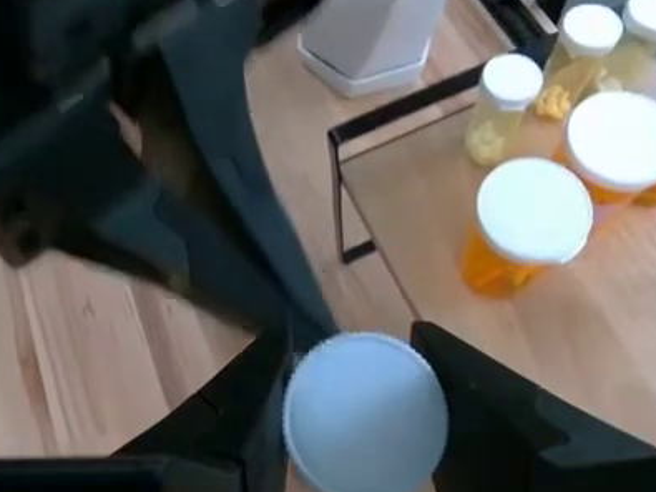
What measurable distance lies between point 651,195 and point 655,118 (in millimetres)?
60

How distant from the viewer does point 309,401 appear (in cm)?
8.3

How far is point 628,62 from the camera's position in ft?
0.908

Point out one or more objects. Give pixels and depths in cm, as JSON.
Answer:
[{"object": "pale green bottle", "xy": [364, 414], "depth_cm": 8.3}, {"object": "light-wood shelf", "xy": [427, 203], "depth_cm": 29.0}]

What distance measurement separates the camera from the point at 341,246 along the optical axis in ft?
1.413

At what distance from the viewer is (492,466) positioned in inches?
2.70

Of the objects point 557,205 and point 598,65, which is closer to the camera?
point 557,205

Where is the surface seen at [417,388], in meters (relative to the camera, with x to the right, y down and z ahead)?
(0.014, 0.022, 0.085)

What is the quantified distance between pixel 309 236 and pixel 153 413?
18.4 centimetres

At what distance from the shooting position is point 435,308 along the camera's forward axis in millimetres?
269

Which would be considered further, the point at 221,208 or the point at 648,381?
the point at 648,381

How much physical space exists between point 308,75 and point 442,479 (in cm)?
46.8

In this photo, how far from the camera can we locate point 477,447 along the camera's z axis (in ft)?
0.239

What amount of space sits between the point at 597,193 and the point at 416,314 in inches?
3.89

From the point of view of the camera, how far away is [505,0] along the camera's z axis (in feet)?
1.683

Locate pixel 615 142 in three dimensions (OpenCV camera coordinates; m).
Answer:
(0.118, -0.043, 0.225)

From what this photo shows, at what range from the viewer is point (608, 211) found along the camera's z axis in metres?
0.246

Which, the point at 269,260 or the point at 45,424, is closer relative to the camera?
the point at 269,260
